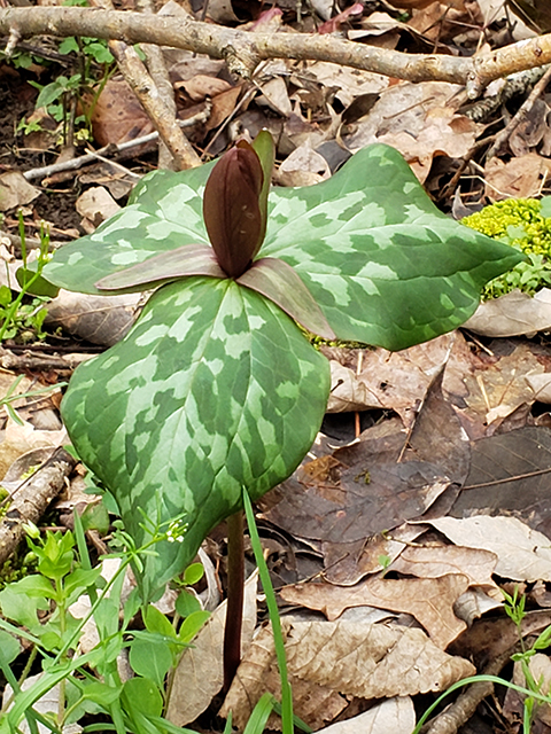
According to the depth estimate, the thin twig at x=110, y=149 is 610 millimetres from the camera.
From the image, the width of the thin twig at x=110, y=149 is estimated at 5 millimetres.
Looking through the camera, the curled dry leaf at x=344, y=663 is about 349 millimetres away.
